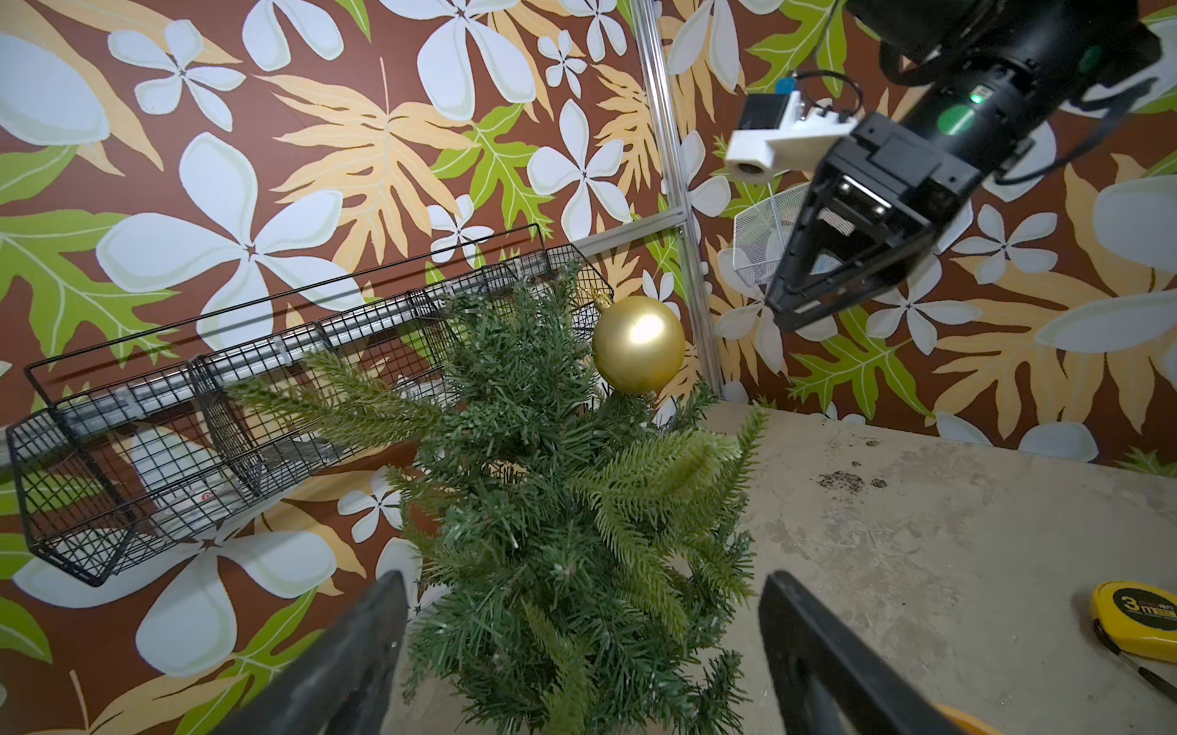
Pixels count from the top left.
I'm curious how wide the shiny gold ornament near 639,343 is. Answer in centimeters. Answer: approximately 5.5 cm
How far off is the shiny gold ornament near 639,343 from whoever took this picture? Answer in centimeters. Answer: approximately 23.6 cm
